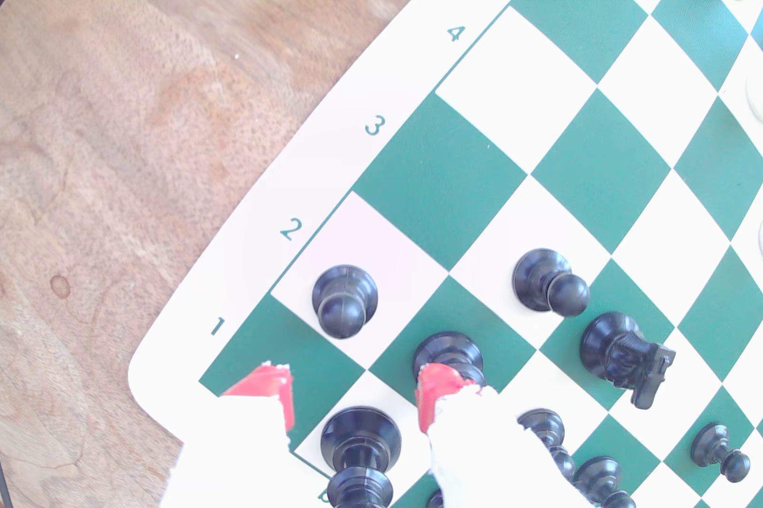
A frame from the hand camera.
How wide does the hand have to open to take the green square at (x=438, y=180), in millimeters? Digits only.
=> 37
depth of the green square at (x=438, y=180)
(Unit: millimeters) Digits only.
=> 164
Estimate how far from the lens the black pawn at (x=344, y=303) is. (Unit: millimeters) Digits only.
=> 142
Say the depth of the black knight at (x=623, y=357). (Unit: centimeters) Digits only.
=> 15.1
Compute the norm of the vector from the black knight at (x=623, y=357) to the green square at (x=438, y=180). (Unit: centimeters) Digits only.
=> 7.5
